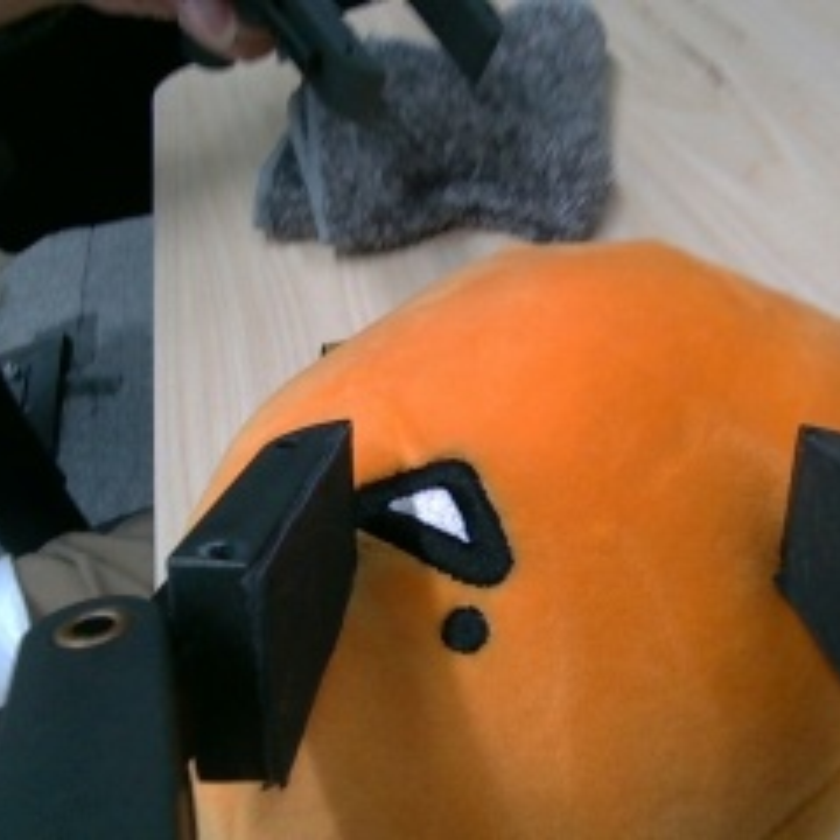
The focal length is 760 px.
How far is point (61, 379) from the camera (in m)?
1.303
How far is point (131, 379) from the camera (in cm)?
129.2
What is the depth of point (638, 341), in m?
0.105
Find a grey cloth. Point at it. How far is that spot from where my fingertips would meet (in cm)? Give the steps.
Where the fingertips would meet: pixel (556, 464), depth: about 11.2 cm
Grey cloth: pixel (456, 141), depth: about 28.8 cm
Ahead = object depth - fingertip depth = 28.8 - 11.2 = 17.6 cm
Right of the fingertips: about -2.4 cm
Down from the fingertips: about -11.2 cm
Total distance = sqrt(ahead^2 + right^2 + down^2) = sqrt(17.6^2 + (-2.4)^2 + (-11.2)^2) = 21.0 cm
